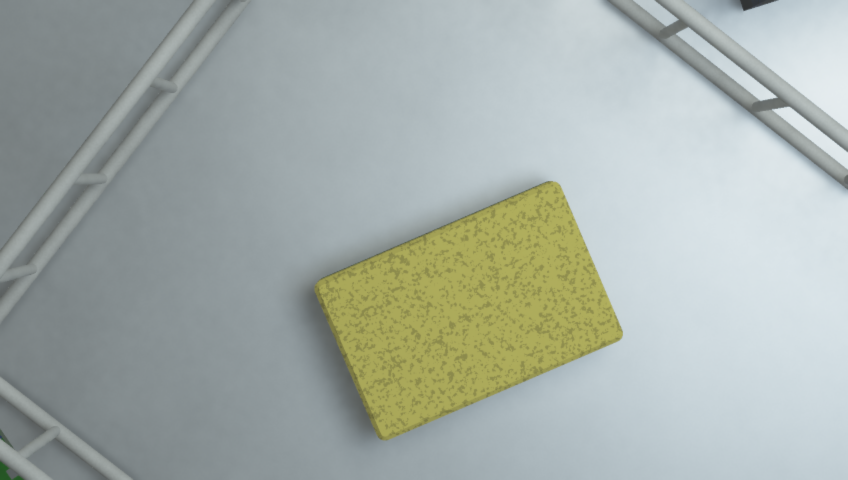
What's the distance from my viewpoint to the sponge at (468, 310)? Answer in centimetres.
81.8 centimeters
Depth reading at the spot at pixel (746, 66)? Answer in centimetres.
74.5 centimeters
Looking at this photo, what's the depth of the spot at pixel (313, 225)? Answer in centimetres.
84.2 centimeters
